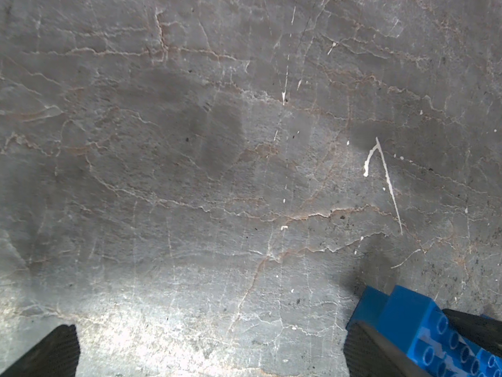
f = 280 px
Operator: Approach-axis distance from fingertips to the dark blue brick seen at 414,322, please. Answer in mm.
Robot: Projected onto the approach axis, the distance from the fingertips to the dark blue brick seen at 414,322 comes to 40mm.
Operator: Approach-axis distance from fingertips to the thin white scratch seen at 388,180, please. Answer in mm.
Robot: Projected onto the approach axis, the distance from the fingertips to the thin white scratch seen at 388,180 comes to 106mm.
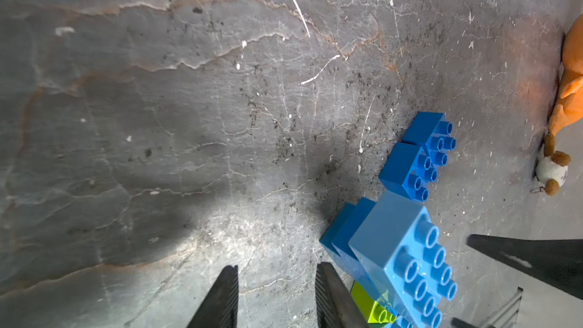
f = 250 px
Operator: Approach-axis distance from fingertips to the stacked blue brick seen at 402,259, please. Answer in mm.
Robot: Projected onto the approach axis, the distance from the fingertips to the stacked blue brick seen at 402,259 comes to 9mm.
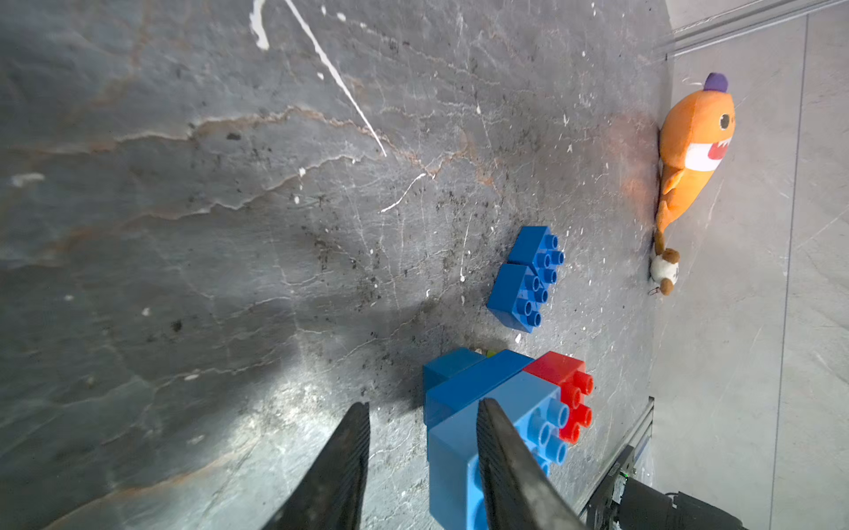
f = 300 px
Operator: Approach-axis distance from fingertips to the red block seen at 555,372, please. Answer in mm.
Robot: Projected onto the approach axis, the distance from the fingertips to the red block seen at 555,372 comes to 43mm.
